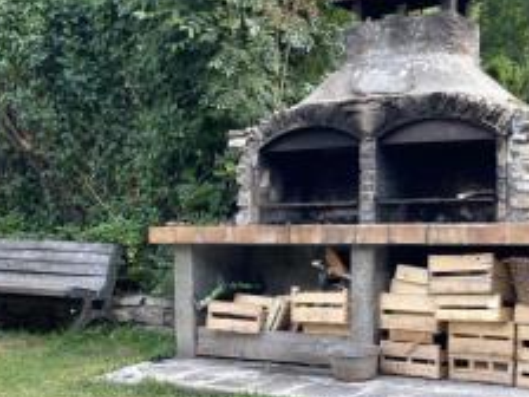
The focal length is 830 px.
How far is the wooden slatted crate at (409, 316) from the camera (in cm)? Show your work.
Edge pixels: (380, 312), (436, 314)
Physical size ≈ 33.5 cm
Size in pixels = √((436 − 380)² + (314 − 312)²) = 56 px
Depth = focal length × physical size ÷ size in pixels = 830 × 33.5 ÷ 56 = 496.5 cm
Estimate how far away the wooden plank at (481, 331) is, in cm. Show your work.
Edge pixels: (447, 331), (515, 331)
Physical size ≈ 38.6 cm
Size in pixels = 515 − 447 = 68 px
Depth = focal length × physical size ÷ size in pixels = 830 × 38.6 ÷ 68 = 471.1 cm
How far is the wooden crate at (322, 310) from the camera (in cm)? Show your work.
Edge pixels: (290, 309), (348, 307)
Physical size ≈ 36.0 cm
Size in pixels = √((348 − 290)² + (309 − 307)²) = 58 px
Depth = focal length × physical size ÷ size in pixels = 830 × 36.0 ÷ 58 = 515.2 cm
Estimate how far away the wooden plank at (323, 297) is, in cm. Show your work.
Edge pixels: (291, 299), (348, 297)
Physical size ≈ 35.3 cm
Size in pixels = √((348 − 291)² + (299 − 297)²) = 57 px
Depth = focal length × physical size ÷ size in pixels = 830 × 35.3 ÷ 57 = 514.0 cm
